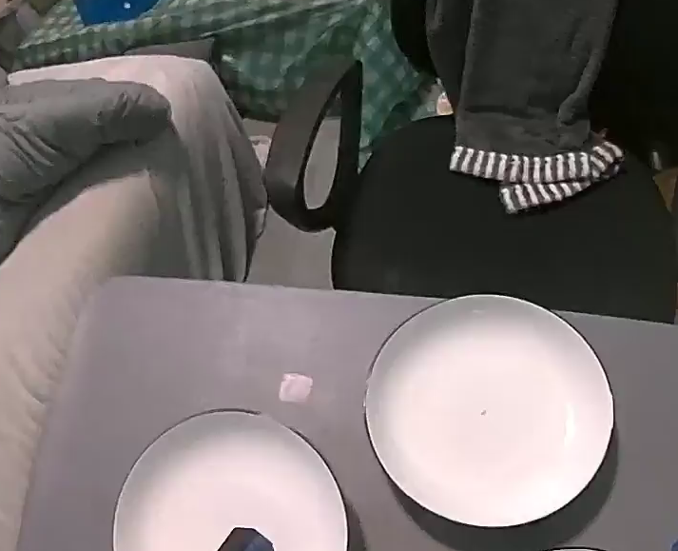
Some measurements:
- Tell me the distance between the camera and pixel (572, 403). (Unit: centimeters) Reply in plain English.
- About 38.1 centimetres from the camera.
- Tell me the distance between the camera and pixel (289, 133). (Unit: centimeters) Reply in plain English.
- About 69.1 centimetres from the camera.
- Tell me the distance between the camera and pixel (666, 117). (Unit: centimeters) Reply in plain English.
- About 74.6 centimetres from the camera.
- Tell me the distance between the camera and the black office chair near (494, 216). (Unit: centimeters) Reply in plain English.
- About 77.4 centimetres from the camera.
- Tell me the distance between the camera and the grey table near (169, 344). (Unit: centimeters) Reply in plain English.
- About 47.2 centimetres from the camera.
